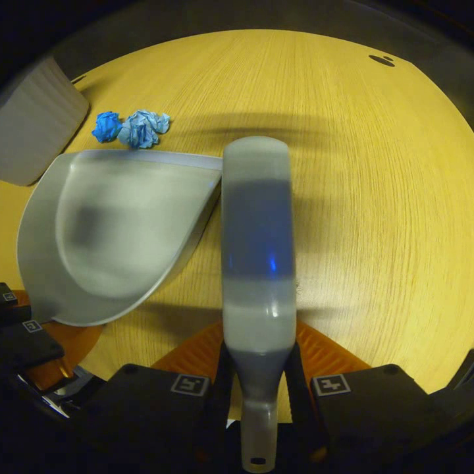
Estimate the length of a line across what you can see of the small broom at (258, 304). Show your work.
Physical size ≈ 3.4 cm
Edge pixels: (223, 306), (295, 303)
Apparent size = √((295 − 223)² + (306 − 303)²) = 72 px
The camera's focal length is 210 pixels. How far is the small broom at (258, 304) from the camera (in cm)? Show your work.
Distance from the camera = focal length × physical size / apparent size = 210 × 3.4 / 72 = 9.9 cm
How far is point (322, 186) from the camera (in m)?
0.141
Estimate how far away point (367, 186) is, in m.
0.140
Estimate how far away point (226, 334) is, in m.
0.095
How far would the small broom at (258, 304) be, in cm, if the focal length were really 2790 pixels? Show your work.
Distance from the camera = focal length × physical size / apparent size = 2790 × 3.4 / 72 = 131.8 cm
